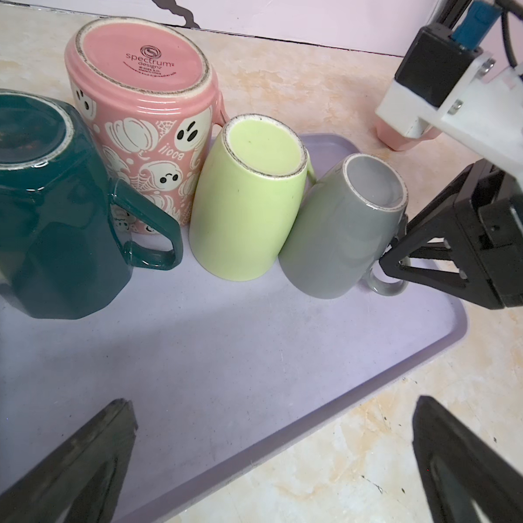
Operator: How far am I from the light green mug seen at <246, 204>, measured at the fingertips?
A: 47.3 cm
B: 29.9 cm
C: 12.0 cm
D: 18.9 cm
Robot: C
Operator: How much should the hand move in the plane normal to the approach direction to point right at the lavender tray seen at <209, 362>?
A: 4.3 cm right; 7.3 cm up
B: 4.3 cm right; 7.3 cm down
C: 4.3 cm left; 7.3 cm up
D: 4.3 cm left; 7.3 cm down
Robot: D
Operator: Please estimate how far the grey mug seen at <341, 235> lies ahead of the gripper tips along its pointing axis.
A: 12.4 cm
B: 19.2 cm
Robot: A
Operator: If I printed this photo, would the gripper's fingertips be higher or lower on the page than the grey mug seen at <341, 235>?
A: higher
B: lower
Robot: B
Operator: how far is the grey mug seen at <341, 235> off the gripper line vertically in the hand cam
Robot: 0.5 cm up
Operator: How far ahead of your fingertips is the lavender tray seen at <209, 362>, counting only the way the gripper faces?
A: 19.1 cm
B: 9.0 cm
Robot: B
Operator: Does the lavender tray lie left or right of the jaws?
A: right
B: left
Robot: B
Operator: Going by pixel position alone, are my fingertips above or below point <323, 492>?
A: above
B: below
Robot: A
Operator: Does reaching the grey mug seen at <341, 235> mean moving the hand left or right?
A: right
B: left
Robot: A
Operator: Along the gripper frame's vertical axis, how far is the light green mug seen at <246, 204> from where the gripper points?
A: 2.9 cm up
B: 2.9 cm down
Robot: A
